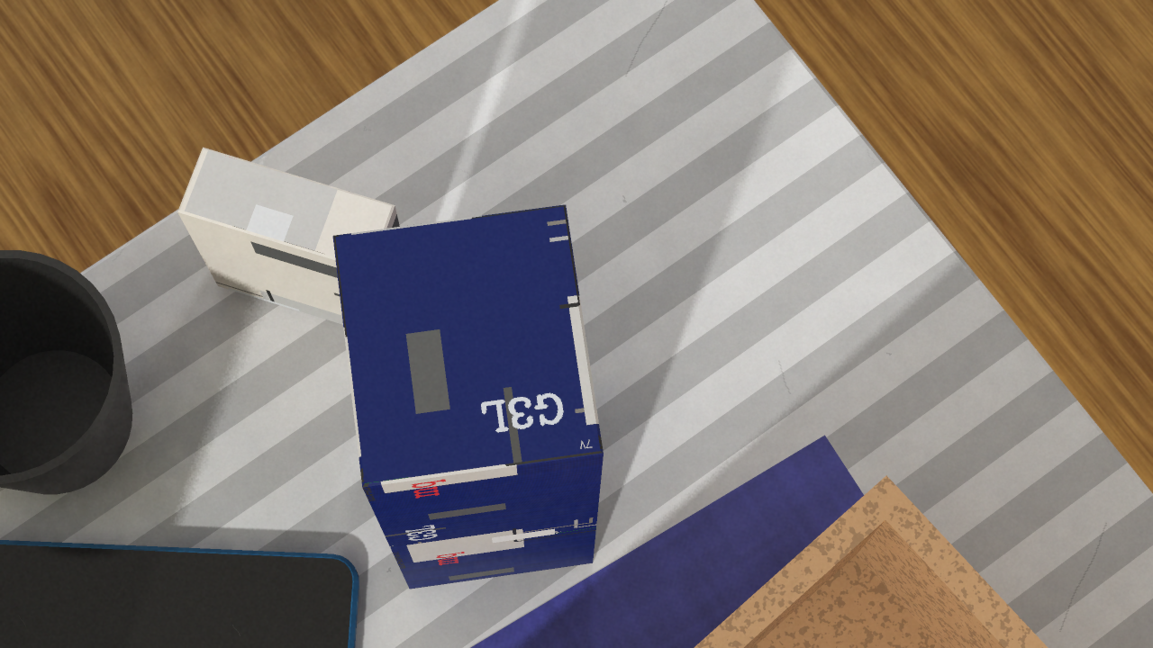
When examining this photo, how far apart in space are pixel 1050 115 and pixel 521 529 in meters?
1.124

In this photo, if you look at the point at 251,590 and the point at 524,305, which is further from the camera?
the point at 251,590

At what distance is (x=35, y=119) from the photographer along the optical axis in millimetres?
1691

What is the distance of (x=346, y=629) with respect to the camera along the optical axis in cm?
75.4

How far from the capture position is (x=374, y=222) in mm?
712

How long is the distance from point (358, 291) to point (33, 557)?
23.4 cm

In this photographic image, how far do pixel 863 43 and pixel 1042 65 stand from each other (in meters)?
0.150

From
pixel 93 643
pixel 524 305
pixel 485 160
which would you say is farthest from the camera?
pixel 485 160

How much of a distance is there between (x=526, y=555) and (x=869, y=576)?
0.132 metres

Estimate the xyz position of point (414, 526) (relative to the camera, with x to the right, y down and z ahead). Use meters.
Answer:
(-0.051, 0.064, 0.650)

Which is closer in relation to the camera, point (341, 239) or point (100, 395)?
point (341, 239)

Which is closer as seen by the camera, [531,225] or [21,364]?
[531,225]

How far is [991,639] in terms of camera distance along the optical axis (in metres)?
0.694

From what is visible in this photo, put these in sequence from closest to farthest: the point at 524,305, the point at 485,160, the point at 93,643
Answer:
1. the point at 524,305
2. the point at 93,643
3. the point at 485,160

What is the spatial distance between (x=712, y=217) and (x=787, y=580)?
174 mm

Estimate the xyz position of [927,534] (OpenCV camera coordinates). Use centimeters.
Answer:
(11.9, 7.2, 69.8)

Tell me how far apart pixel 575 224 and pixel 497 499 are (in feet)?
0.671

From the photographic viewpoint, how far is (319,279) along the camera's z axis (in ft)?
2.429

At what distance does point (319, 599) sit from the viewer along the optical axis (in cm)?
75.7

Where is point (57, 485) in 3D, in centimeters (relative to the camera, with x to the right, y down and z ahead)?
(-18.8, 5.8, 74.1)

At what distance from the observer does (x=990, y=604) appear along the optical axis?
0.692 meters

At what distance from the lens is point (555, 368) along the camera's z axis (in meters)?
0.591

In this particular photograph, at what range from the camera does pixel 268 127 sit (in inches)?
66.57
